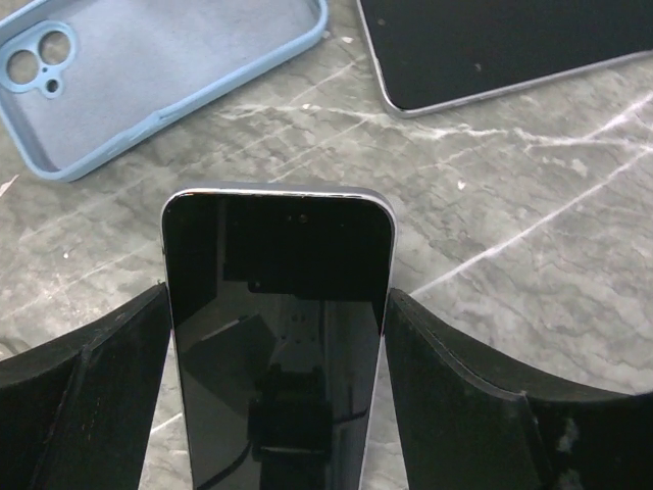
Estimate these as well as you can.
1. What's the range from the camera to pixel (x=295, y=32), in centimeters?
Somewhere near 20.2 centimeters.
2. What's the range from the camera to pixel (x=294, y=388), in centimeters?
Somewhere near 15.6 centimeters.
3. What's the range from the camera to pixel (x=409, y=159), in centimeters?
Somewhere near 20.6 centimeters.
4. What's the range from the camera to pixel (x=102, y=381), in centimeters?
Somewhere near 9.1 centimeters.
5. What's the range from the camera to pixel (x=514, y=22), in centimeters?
Somewhere near 20.3 centimeters.
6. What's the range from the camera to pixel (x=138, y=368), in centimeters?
Somewhere near 11.2 centimeters.
